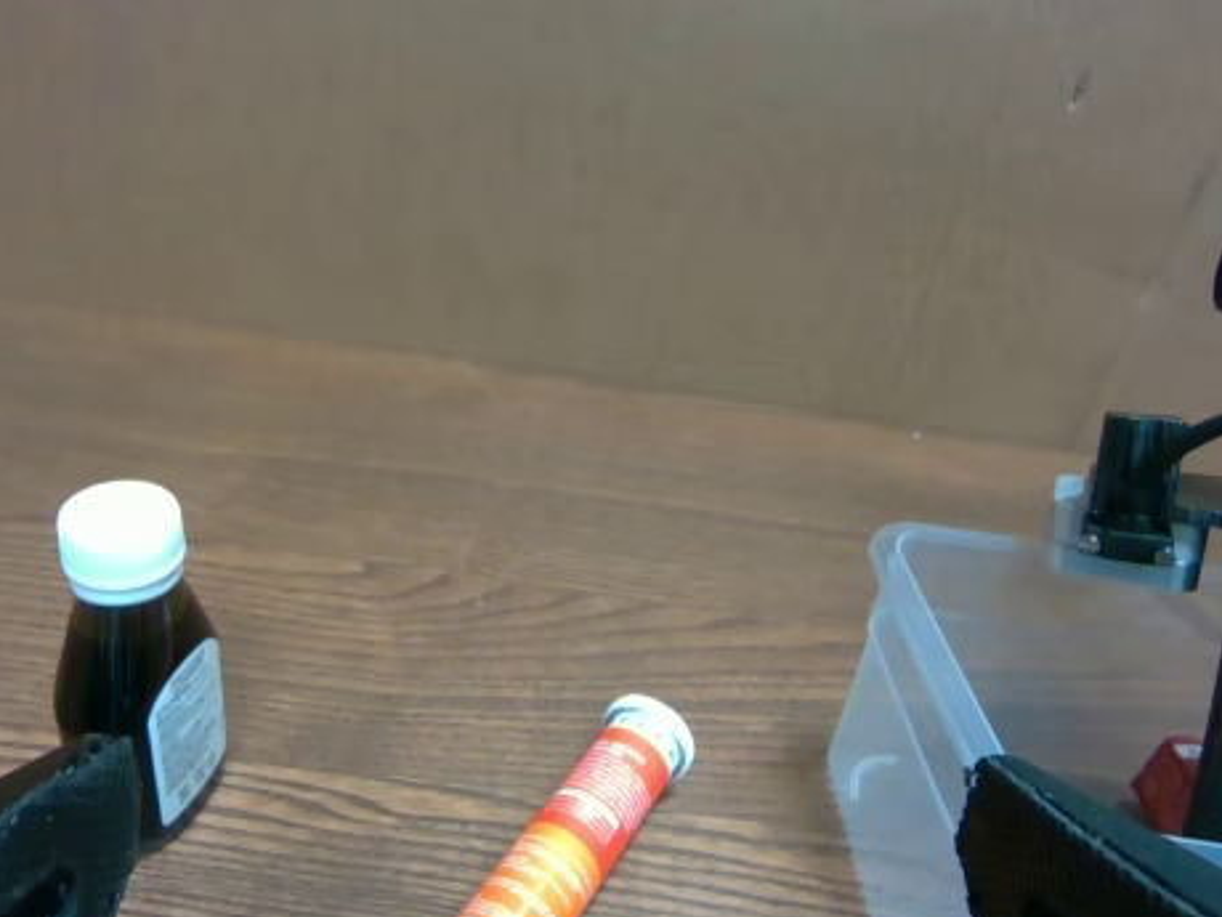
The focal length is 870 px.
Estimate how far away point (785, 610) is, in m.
0.41
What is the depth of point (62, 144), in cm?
55.8
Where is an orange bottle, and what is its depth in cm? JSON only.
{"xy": [524, 913], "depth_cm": 22.8}
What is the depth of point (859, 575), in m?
0.45
